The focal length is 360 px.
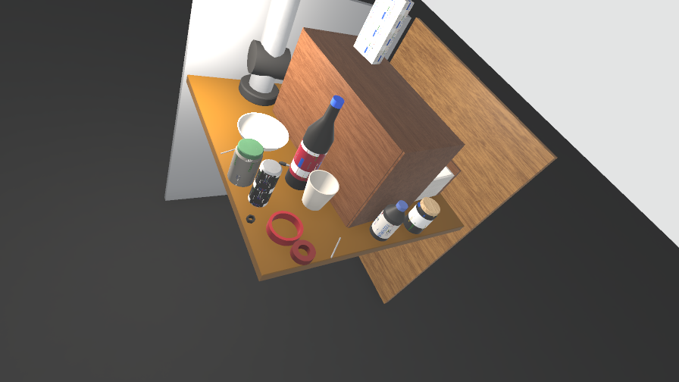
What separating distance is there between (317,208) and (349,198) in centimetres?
9.5

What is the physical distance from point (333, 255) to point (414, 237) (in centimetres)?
31.3

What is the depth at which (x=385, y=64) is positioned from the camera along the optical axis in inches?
43.55

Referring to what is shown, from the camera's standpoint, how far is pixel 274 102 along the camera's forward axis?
1245 millimetres

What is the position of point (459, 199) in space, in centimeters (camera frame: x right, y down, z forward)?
(45.0, 3.3, 133.4)

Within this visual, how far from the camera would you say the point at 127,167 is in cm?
161.9

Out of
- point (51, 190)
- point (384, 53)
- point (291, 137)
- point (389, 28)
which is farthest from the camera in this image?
point (51, 190)

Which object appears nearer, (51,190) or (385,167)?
(385,167)

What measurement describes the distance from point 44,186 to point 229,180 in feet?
3.266

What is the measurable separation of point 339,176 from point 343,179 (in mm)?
20

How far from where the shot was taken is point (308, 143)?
922mm

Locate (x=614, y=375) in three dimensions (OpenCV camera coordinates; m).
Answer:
(1.621, 1.086, 2.094)

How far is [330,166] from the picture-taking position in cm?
103.0

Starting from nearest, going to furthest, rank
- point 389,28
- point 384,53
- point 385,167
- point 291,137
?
1. point 385,167
2. point 389,28
3. point 384,53
4. point 291,137

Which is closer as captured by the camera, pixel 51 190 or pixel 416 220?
pixel 416 220

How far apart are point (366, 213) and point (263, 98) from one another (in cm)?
53.6

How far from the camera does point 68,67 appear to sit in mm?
1857

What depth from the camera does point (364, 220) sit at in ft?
3.414

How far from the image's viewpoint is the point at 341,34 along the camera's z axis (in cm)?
111.3

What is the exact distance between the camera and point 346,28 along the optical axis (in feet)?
4.238

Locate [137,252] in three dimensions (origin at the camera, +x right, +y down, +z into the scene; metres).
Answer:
(-0.792, 0.239, 1.395)

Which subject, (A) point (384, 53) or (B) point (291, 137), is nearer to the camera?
(A) point (384, 53)

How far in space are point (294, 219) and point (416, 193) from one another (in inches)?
15.56
